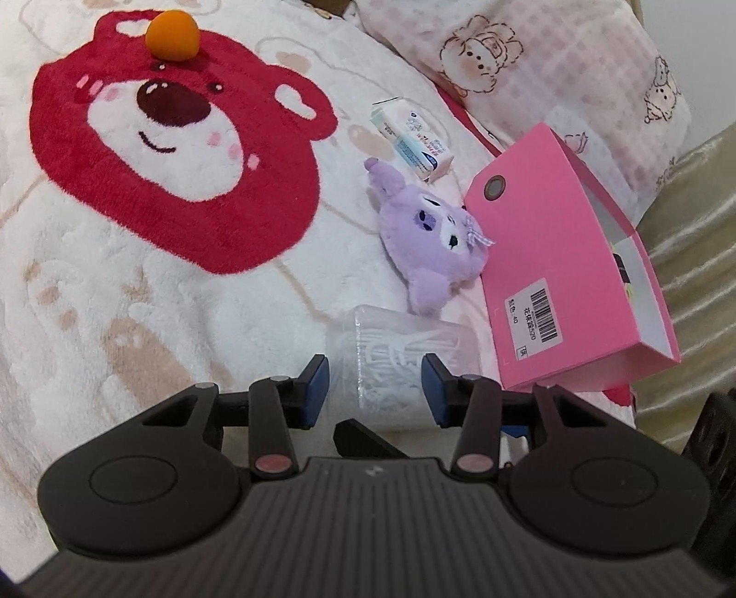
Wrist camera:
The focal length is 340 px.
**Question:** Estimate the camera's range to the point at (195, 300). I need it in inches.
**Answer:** ~5.3 inches

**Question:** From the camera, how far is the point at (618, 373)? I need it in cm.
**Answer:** ~23.5 centimetres

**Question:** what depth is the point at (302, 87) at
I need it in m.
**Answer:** ~0.250 metres

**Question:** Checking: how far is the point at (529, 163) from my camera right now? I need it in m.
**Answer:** ~0.252 metres

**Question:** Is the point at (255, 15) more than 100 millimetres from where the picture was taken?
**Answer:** yep

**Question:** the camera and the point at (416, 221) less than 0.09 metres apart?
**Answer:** nope

